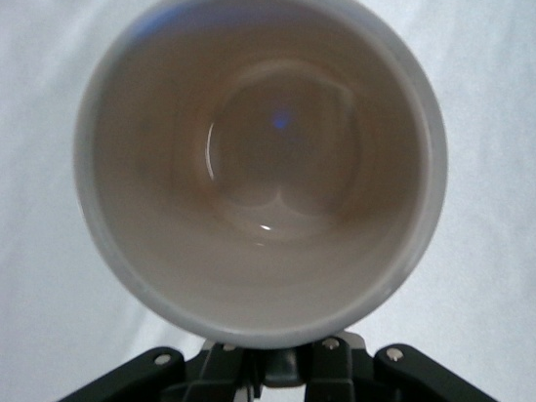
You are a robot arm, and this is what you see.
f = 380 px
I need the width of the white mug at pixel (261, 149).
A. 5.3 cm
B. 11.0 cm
B. 11.0 cm
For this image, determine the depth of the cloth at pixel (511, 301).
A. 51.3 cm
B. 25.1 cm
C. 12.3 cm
B. 25.1 cm
